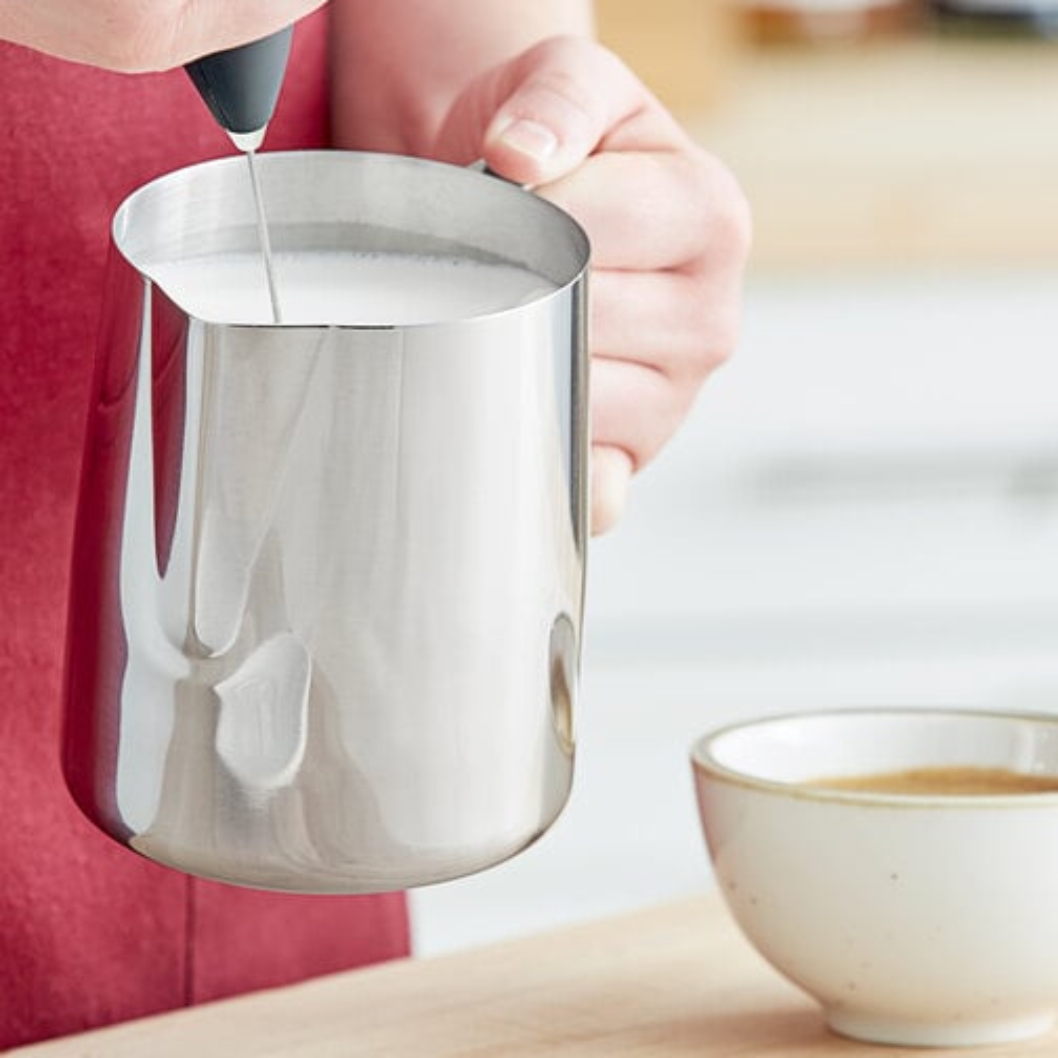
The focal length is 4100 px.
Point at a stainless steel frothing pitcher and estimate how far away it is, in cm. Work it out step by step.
Pixel: (328, 544)
Endpoints: (303, 891), (360, 154)
Apparent size = √((360 - 303)² + (891 - 154)²) = 739 px
Physical size ≈ 15.0 cm
Distance = focal length × physical size / apparent size = 4100 × 15.0 / 739 = 83.2 cm
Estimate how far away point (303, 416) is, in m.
0.811
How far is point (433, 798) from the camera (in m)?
0.835
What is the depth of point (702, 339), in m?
1.021
